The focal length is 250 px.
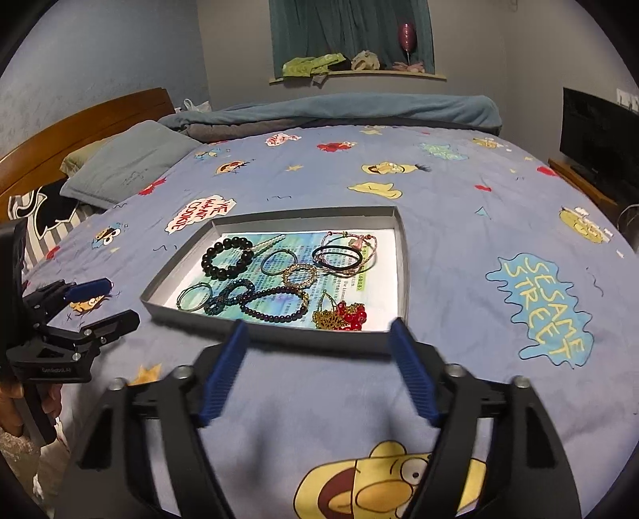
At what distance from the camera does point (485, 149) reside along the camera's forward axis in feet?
1.983

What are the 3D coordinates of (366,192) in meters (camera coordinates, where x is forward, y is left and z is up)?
(0.424, -0.090, 0.125)

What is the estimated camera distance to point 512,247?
0.824 ft

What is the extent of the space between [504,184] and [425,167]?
196 mm

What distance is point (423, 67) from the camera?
157.0cm

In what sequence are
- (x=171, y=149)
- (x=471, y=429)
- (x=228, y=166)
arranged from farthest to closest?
(x=171, y=149)
(x=228, y=166)
(x=471, y=429)

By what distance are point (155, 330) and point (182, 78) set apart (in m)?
2.274

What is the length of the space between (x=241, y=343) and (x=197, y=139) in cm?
138.9

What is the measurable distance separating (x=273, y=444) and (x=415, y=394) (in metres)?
0.126

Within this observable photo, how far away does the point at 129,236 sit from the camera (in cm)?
44.9

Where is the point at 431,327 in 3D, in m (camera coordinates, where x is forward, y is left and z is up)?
(0.195, -0.102, -0.058)

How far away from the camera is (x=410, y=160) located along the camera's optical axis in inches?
21.83

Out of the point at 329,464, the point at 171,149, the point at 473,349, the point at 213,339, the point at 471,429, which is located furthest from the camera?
the point at 171,149

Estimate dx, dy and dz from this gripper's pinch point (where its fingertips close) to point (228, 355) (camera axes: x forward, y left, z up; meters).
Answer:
(-0.045, 0.034, 0.001)

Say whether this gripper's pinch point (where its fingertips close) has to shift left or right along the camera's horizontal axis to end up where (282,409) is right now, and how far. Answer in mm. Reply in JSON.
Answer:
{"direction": "left", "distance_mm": 26}

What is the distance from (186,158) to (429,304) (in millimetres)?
1124

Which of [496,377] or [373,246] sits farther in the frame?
[373,246]

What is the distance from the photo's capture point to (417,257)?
0.880 feet

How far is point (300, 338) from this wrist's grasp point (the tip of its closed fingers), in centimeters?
6.5

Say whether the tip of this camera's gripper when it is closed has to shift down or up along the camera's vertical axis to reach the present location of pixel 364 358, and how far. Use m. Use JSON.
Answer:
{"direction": "down", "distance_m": 0.040}

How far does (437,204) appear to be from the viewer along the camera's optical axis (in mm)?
364

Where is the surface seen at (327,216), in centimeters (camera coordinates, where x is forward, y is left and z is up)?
(33.1, -1.6, 6.2)

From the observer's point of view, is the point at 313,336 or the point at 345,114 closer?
the point at 313,336

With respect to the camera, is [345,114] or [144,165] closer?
[144,165]

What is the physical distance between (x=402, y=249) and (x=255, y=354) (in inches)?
6.95

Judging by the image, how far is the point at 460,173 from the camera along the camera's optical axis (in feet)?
1.512

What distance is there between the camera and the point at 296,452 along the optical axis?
13.3cm
